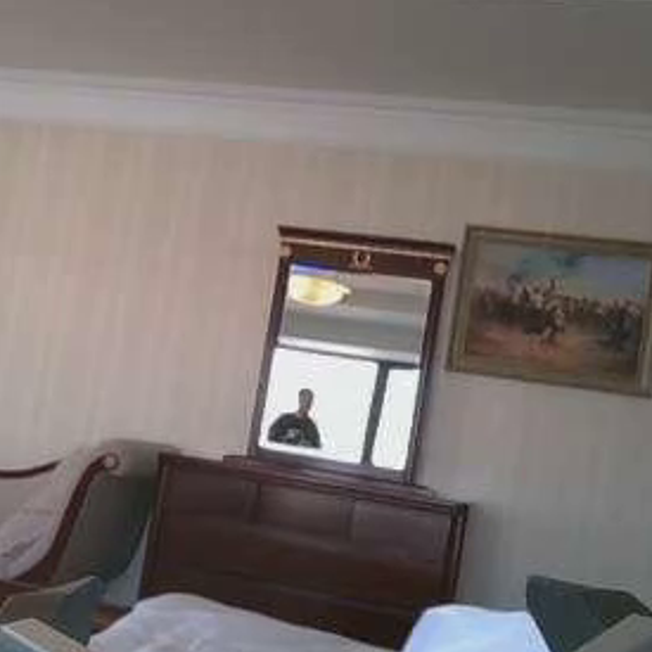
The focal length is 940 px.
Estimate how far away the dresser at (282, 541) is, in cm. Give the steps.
Real size ≈ 112.5 cm
Edge pixels: (156, 515), (455, 578)
Size in pixels = √((455 − 156)² + (578 − 515)²) = 306 px
Distance from the camera = focal length × real size / size in pixels = 940 × 112.5 / 306 = 345.6 cm
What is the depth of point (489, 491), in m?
3.735
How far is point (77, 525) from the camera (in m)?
3.367
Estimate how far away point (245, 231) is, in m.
4.083
